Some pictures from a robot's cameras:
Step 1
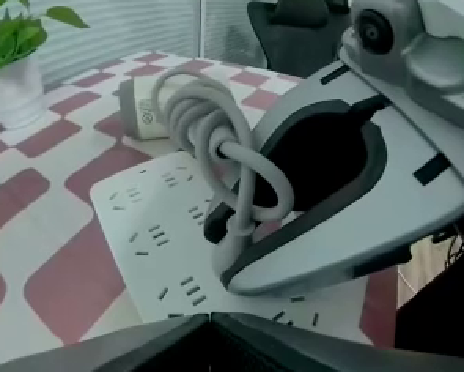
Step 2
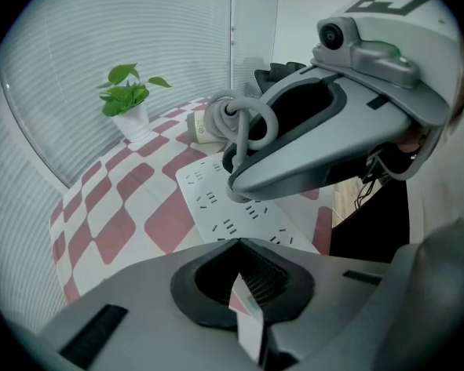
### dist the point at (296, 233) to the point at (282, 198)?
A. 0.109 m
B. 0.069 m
B.

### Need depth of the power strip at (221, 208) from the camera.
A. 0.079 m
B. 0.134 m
B.

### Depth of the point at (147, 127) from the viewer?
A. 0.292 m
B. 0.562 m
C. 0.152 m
A.

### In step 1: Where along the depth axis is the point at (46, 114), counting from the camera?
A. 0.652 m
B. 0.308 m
B.

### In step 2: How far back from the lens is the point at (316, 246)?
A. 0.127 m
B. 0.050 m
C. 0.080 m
A.

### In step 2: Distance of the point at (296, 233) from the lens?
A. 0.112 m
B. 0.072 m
A.

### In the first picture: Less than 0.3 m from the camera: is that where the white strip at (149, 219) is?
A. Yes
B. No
A.

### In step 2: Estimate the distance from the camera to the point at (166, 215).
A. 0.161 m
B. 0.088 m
A.

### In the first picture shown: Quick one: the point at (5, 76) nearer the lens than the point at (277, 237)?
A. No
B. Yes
A.

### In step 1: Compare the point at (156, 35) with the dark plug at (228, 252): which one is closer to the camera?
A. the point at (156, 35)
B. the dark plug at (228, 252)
B.

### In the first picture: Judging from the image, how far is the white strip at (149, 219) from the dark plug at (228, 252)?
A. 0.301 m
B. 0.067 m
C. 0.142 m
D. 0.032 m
B.

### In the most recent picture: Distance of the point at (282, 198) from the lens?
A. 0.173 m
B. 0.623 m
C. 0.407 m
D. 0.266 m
A.

